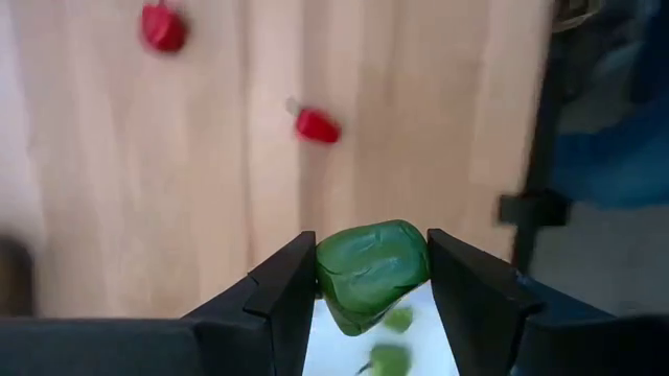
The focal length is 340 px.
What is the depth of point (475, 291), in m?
0.07
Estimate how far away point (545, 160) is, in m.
0.27
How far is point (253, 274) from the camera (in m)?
0.07
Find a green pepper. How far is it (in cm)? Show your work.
Location: (372, 256)
Endpoints: (323, 296), (426, 245)
Apparent span = √((426 − 323)² + (296 − 245)²) = 115 px
Physical span ≈ 3.3 cm
Distance from the camera = focal length × physical span ÷ apparent span = 340 × 3.3 ÷ 115 = 9.8 cm
